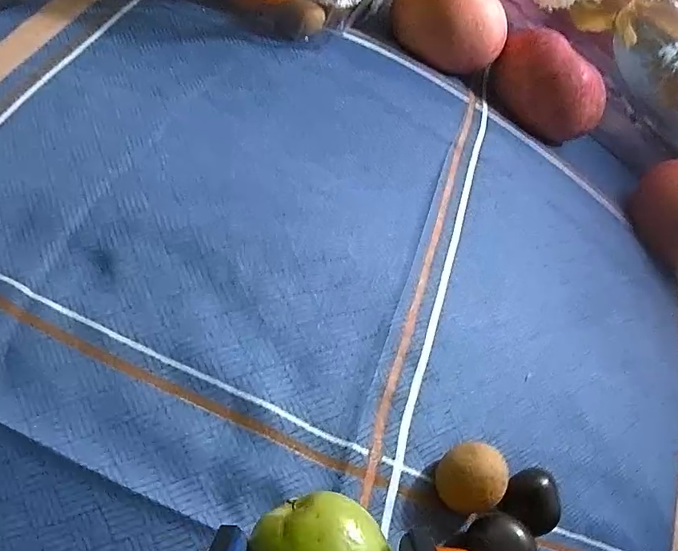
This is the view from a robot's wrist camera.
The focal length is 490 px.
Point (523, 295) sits 0.22 m from the camera.
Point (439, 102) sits 0.27 m from the camera.
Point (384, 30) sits 0.29 m from the camera.
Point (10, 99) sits 0.17 m from the camera.
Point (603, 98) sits 0.28 m from the camera.
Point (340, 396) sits 0.16 m from the camera.
